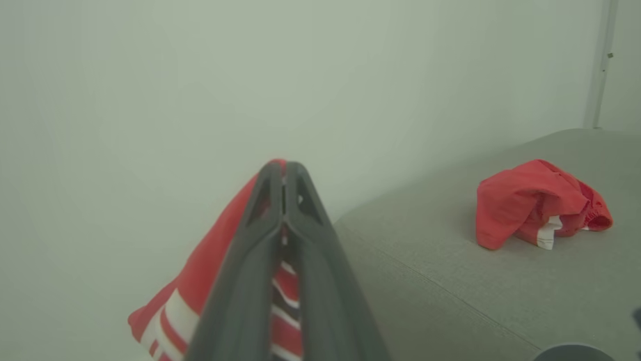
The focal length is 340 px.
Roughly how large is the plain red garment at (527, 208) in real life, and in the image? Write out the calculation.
Physical span ~ 20.0 cm
Opposite edges: (475, 227), (591, 187)
Span in the image = sqrt((591 - 475)**2 + (227 - 187)**2) = 123 px
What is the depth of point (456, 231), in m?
0.567
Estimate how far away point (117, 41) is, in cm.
53.0
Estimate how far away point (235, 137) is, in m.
0.679
